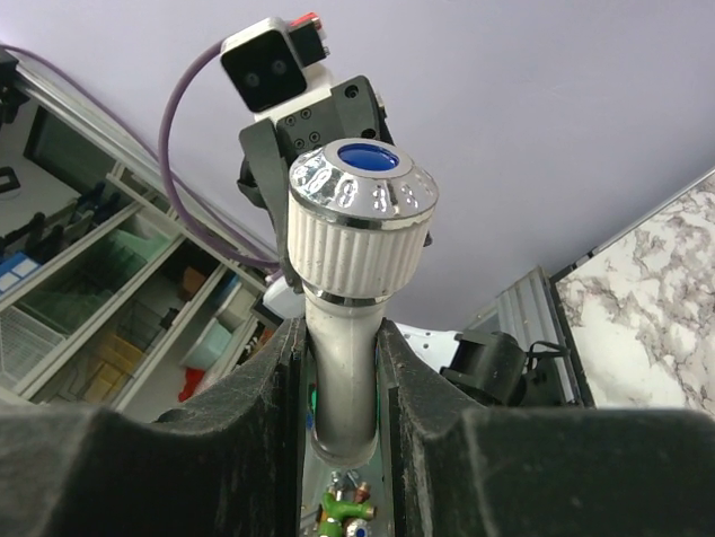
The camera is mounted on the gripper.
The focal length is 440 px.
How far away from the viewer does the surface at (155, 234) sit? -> Approximately 2.626 m.
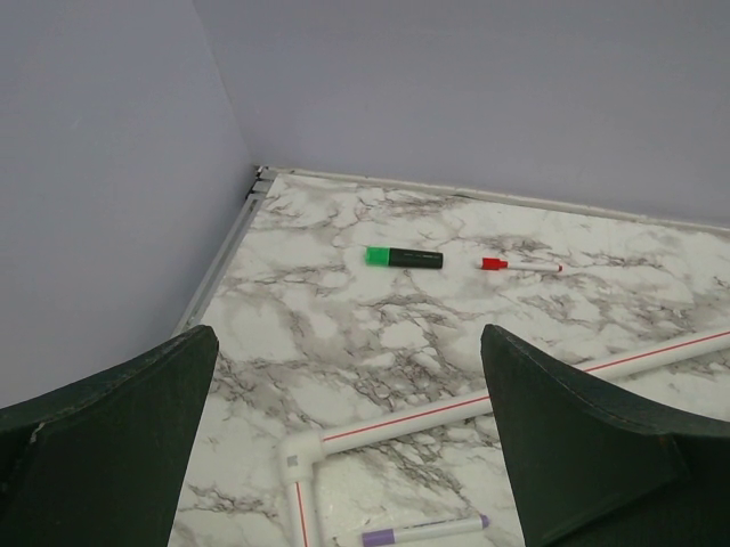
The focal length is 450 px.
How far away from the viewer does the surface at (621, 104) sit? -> Approximately 0.530 m.
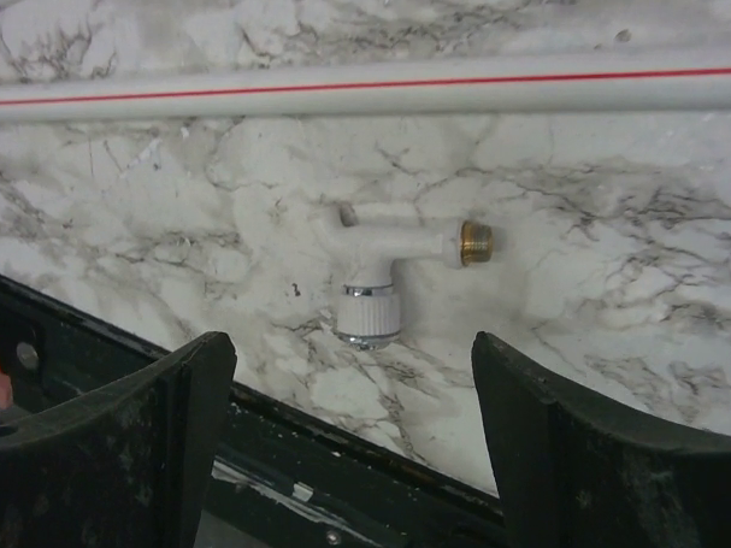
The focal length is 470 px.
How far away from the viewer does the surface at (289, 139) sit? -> Approximately 0.295 m.
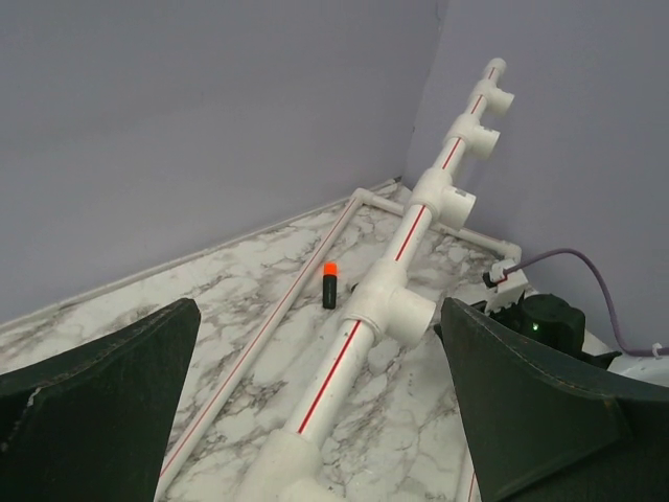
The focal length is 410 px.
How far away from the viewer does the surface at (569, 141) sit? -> Approximately 0.743 m.
